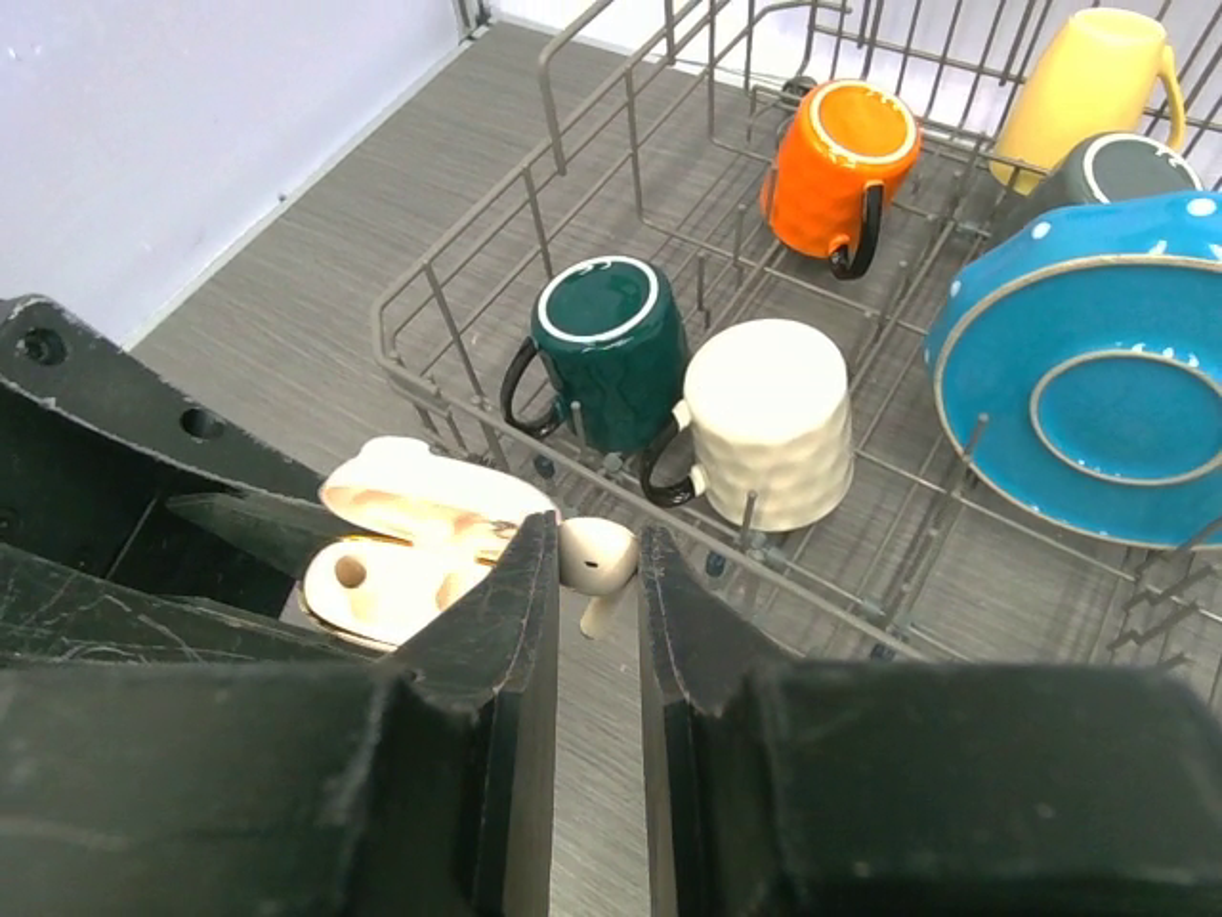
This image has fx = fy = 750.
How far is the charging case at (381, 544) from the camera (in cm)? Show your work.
True span ≈ 4.7 cm
Endpoints: (304, 606), (481, 467)
Span in pixels = sqrt((481 - 304)^2 + (606 - 467)^2) = 225 px
Depth = focal length * true span / span in pixels = 750 * 4.7 / 225 = 15.7 cm
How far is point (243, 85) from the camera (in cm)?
65.2
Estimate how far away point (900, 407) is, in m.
0.501
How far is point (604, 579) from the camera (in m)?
0.148
